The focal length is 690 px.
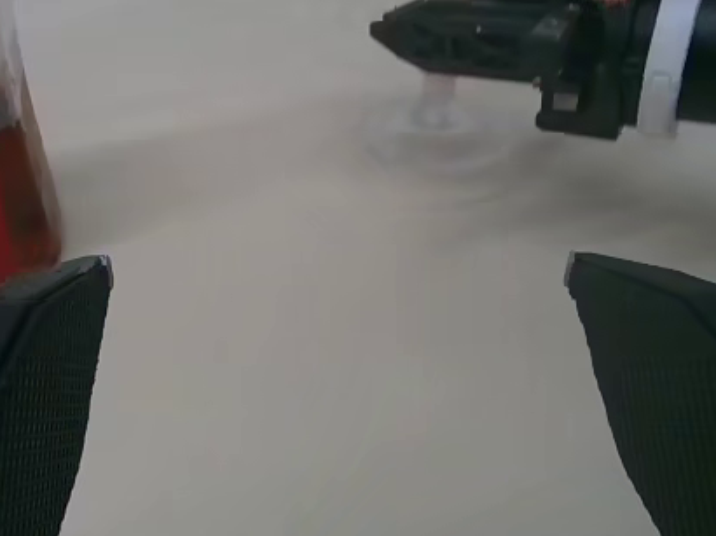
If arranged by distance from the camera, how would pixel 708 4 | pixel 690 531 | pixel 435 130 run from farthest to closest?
pixel 435 130, pixel 708 4, pixel 690 531

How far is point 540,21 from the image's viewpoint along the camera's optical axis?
231mm

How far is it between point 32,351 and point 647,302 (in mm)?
72

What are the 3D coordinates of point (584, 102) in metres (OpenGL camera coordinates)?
(0.078, 0.058, -0.243)

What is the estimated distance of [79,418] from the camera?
3.33 inches

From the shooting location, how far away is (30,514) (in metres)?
0.069

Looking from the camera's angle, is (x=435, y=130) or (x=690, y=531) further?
(x=435, y=130)

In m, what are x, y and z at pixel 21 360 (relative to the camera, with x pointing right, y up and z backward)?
(-0.034, -0.009, -0.067)

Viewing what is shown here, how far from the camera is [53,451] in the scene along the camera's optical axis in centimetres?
7.5

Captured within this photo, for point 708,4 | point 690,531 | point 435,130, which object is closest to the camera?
point 690,531

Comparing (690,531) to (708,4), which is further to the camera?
(708,4)

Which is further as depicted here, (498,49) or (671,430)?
(498,49)

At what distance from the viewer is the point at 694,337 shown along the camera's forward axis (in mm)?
79

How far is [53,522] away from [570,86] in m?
0.217

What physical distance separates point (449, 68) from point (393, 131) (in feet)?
0.255

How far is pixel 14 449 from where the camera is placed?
0.065m

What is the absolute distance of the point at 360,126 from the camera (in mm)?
335

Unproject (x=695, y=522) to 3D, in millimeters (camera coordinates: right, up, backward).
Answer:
(36, -27, -79)

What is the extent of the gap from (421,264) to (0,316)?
203 millimetres

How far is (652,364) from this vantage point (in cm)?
8.6

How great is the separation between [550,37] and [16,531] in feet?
0.690

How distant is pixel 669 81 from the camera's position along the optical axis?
0.226 meters
